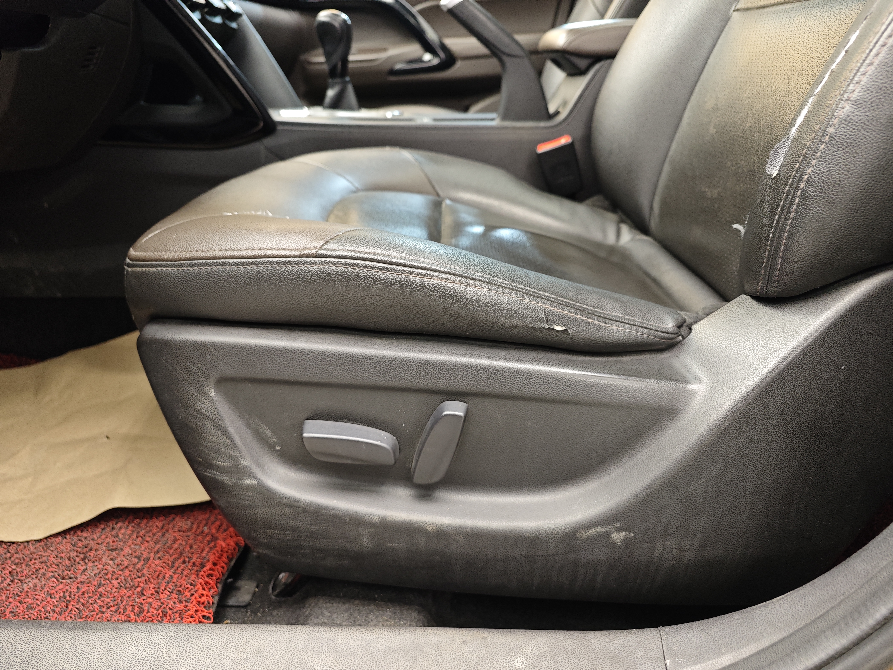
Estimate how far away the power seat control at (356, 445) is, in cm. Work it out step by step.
Endpoints: (302, 437), (398, 448)
Real size ~ 9.3 cm
Size in the image = sqrt((398 - 302)**2 + (448 - 437)**2) = 97 px
Focal length ~ 590 px
Depth = focal length * real size / size in the image = 590 * 9.3 / 97 = 56.6 cm
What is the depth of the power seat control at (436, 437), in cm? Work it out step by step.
Endpoints: (454, 401), (422, 484)
Real size ~ 8.6 cm
Size in the image = sqrt((454 - 422)**2 + (484 - 401)**2) = 89 px
Depth = focal length * real size / size in the image = 590 * 8.6 / 89 = 57.0 cm
